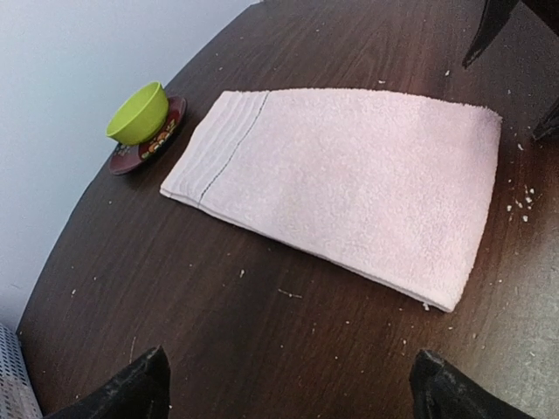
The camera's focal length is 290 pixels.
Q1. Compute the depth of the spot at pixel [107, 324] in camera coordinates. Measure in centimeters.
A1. 25.4 cm

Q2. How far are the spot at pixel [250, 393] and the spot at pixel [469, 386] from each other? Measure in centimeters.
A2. 14.5 cm

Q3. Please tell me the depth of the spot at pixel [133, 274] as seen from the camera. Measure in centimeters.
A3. 27.2 cm

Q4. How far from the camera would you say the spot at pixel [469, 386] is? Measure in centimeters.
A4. 6.2 cm

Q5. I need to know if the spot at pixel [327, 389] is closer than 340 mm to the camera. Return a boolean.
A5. true

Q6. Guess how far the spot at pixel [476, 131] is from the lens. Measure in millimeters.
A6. 177 mm

